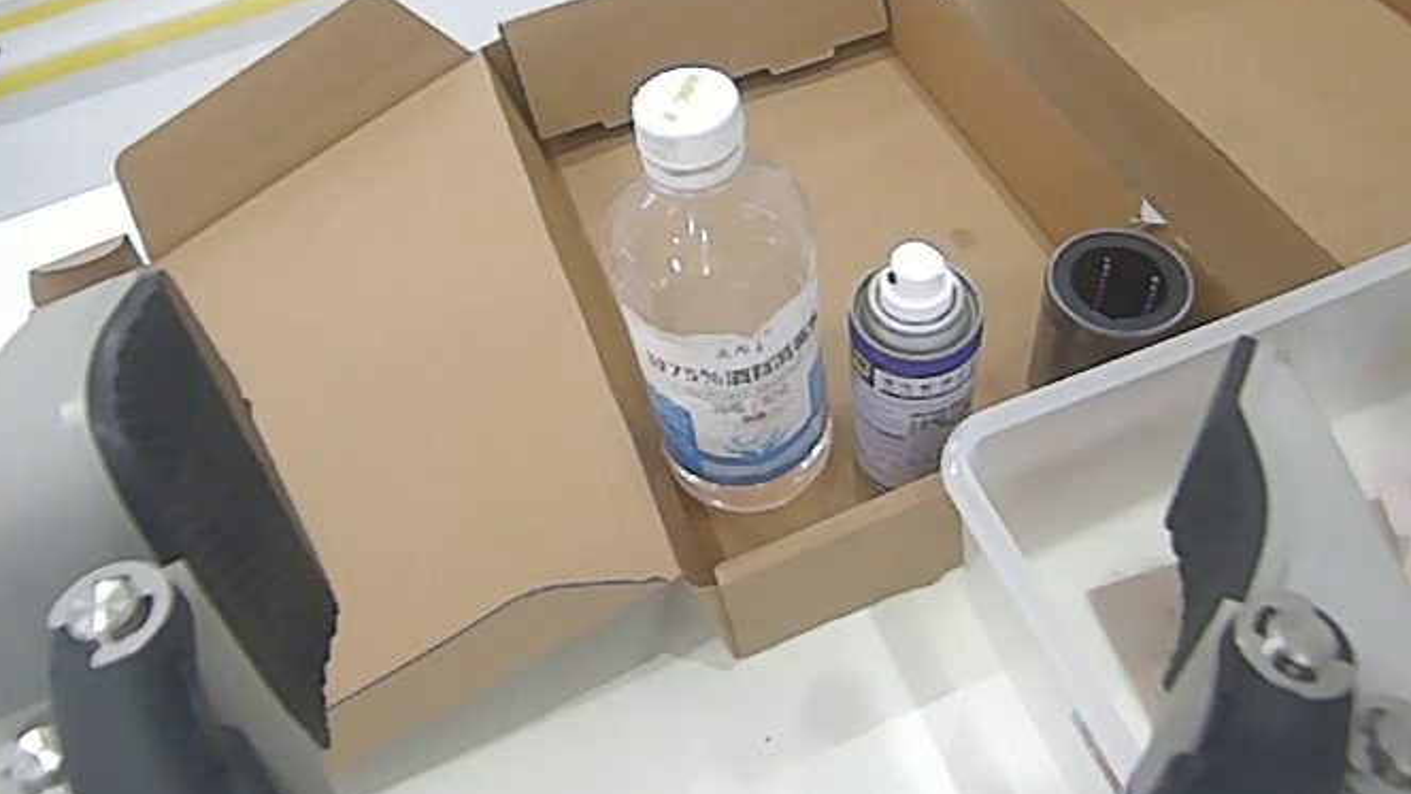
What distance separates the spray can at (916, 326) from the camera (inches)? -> Maybe 12.9 in.
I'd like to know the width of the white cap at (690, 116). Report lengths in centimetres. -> My estimate is 2.9 cm.
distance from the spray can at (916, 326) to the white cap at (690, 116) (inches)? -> Close to 4.2 in.
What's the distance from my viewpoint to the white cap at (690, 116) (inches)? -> The depth is 10.9 in.
